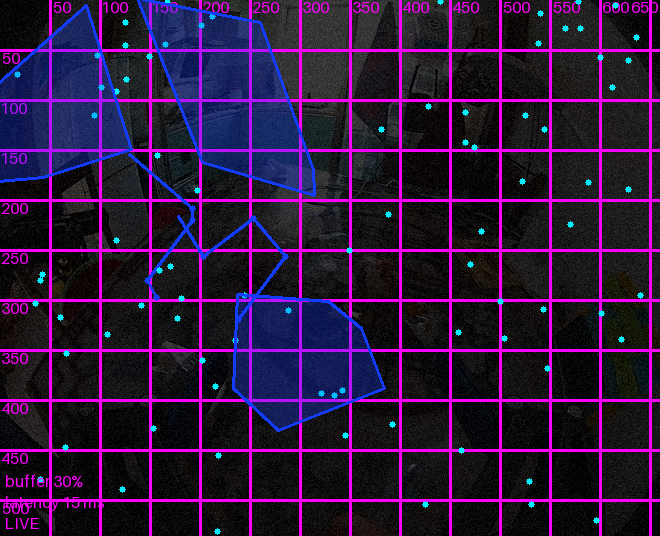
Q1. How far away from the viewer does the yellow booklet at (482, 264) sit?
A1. 45.6 centimetres

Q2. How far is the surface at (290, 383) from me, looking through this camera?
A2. 25.6 centimetres

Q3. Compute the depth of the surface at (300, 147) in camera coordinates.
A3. 250.0 centimetres

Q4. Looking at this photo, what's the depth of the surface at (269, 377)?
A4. 25.8 centimetres

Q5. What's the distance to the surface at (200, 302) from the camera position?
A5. 32.0 centimetres

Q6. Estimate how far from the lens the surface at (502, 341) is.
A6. 32.3 centimetres

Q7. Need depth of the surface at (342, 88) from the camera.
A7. 92.2 centimetres

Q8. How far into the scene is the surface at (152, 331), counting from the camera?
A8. 27.2 centimetres

